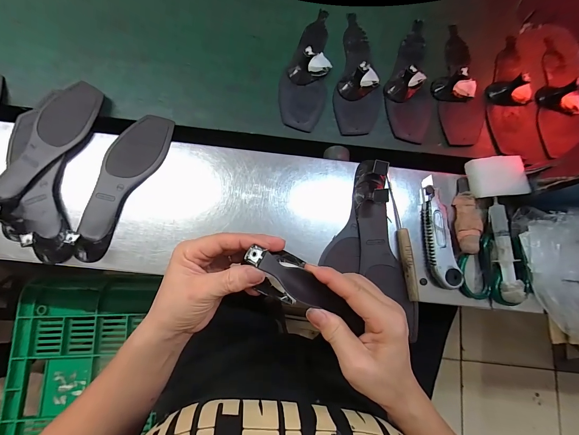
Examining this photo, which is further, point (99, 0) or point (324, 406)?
point (99, 0)

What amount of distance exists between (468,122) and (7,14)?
803mm

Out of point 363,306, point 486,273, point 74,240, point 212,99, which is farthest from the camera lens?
point 212,99

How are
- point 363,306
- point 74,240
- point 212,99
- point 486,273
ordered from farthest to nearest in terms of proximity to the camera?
point 212,99, point 486,273, point 74,240, point 363,306

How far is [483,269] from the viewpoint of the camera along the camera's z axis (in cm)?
41.0

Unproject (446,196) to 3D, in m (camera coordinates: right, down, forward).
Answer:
(0.237, -0.031, 0.422)

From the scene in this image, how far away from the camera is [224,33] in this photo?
49.4cm

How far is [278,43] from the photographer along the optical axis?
1.603 feet

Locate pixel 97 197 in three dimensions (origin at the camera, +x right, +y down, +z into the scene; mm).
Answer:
(-270, -28, 394)

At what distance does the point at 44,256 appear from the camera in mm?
373

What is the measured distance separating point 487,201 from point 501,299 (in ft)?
0.46

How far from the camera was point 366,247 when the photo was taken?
0.40 meters

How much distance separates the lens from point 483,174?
39.3 cm

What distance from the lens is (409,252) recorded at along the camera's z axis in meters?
0.39

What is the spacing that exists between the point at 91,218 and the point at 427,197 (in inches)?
19.05

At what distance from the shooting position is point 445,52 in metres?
0.51

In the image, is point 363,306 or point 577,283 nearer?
point 363,306

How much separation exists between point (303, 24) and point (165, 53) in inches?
9.79

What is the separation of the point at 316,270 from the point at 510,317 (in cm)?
128.5

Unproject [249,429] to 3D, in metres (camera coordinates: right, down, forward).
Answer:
(-0.030, 0.161, 0.213)

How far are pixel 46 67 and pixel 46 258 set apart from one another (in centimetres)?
32.8

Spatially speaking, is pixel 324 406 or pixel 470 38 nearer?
pixel 324 406

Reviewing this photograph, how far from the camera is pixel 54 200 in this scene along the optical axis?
0.39 m
